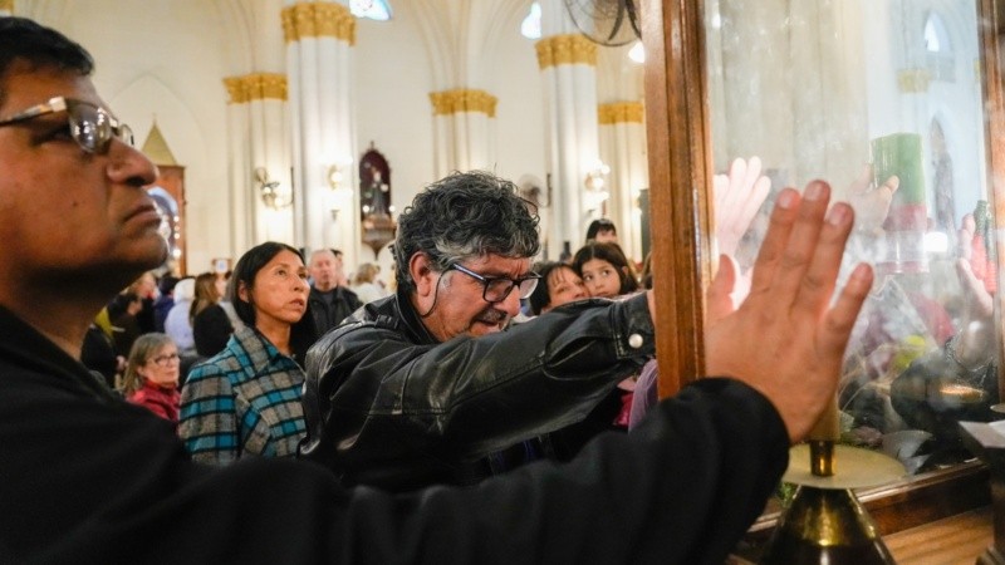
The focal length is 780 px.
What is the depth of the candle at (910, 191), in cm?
117.0
